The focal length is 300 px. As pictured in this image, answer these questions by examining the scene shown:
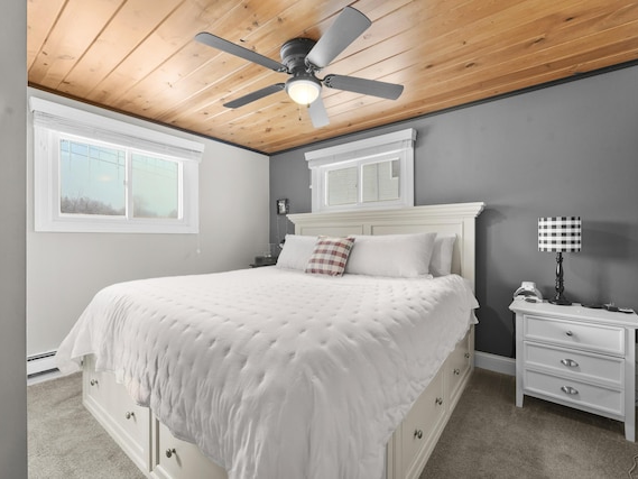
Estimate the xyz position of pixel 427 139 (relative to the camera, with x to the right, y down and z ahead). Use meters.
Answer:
(1.04, -0.95, 2.84)

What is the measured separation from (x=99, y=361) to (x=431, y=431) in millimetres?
1719

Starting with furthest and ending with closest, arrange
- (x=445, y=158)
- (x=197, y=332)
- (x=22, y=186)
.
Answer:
(x=445, y=158) → (x=197, y=332) → (x=22, y=186)

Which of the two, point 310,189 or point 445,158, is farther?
point 310,189

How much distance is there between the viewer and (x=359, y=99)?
257 centimetres

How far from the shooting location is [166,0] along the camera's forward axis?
5.07ft

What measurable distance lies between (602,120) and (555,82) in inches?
17.1

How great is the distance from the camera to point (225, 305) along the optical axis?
1.32m

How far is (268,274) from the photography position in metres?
2.40

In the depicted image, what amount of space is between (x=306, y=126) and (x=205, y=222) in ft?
5.17

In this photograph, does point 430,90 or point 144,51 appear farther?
point 430,90

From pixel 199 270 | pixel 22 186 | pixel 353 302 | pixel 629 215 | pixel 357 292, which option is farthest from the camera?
pixel 199 270

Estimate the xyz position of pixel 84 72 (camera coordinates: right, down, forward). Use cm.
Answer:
(-167, -119, 222)

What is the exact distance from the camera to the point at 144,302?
1468 mm

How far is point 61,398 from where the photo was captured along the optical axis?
2.09 meters

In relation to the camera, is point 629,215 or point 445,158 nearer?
point 629,215

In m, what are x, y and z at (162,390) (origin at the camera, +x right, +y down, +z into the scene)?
(-0.56, 0.54, 1.10)

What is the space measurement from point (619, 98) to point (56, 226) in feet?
14.0

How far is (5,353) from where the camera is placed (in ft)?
1.23

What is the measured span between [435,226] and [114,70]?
274 cm

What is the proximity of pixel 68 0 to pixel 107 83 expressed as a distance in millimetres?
891

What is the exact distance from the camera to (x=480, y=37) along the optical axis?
69.2 inches

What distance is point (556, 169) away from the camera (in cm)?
220
